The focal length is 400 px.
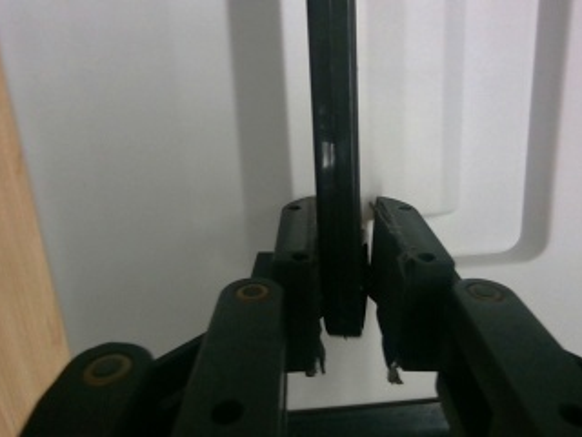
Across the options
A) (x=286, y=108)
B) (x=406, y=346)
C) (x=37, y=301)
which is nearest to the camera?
(x=406, y=346)

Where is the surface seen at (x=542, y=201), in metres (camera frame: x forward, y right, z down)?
(0.117, 0.077, -0.005)

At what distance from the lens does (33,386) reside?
0.959 feet

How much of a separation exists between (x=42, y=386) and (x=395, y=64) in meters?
0.326

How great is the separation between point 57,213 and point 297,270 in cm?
8.0

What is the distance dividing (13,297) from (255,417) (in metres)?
0.290

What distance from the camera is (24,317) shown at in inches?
10.93

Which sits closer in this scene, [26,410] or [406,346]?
[406,346]

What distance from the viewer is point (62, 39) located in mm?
99

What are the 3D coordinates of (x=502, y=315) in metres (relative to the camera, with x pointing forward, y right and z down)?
(0.064, 0.036, 0.016)

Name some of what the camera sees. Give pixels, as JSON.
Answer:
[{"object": "handle bar", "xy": [337, 164]}]

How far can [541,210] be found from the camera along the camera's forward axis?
0.118 metres

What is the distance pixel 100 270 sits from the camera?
0.123 m

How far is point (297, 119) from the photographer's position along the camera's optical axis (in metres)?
0.108

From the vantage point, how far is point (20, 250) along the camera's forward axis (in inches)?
10.39

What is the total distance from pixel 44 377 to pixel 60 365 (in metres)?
0.017

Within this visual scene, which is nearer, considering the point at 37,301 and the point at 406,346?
the point at 406,346

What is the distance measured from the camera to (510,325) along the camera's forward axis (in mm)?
62
